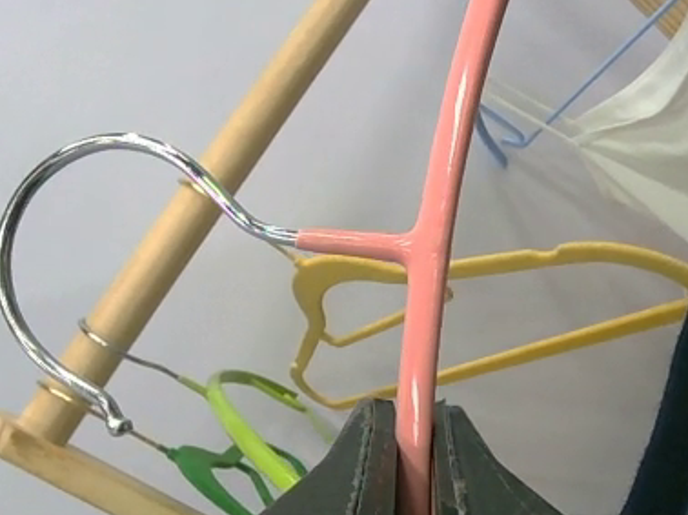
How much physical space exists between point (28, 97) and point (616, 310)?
0.584 metres

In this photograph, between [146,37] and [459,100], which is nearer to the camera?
[459,100]

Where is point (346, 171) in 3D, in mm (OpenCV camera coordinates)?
(4, -78, 679)

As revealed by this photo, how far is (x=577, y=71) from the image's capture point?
0.722m

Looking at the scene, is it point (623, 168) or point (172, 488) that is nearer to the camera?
point (623, 168)

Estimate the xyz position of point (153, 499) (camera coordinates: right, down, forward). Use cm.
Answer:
(-10.2, 13.1, 38.8)

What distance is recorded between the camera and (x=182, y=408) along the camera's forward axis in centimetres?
65.3

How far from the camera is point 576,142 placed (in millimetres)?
596

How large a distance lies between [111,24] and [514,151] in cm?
37.6

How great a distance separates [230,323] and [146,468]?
0.489 feet

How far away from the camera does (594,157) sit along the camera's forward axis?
593mm

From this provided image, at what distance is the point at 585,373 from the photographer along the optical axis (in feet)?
2.384

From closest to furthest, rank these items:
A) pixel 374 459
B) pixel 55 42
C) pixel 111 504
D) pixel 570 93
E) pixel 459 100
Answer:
1. pixel 374 459
2. pixel 459 100
3. pixel 111 504
4. pixel 55 42
5. pixel 570 93

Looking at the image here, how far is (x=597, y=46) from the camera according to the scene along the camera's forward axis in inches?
28.60

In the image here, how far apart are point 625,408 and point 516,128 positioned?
32.5 cm

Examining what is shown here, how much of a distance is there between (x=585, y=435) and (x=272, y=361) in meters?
0.341

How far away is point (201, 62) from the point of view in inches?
25.91

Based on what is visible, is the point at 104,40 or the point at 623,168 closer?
the point at 623,168

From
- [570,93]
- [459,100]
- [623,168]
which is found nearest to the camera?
[459,100]

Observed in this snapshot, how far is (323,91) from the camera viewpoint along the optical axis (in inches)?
26.61

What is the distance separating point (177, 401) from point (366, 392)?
6.83 inches

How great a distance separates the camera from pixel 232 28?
66.3 centimetres

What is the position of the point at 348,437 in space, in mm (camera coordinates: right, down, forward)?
(1, 30, 118)
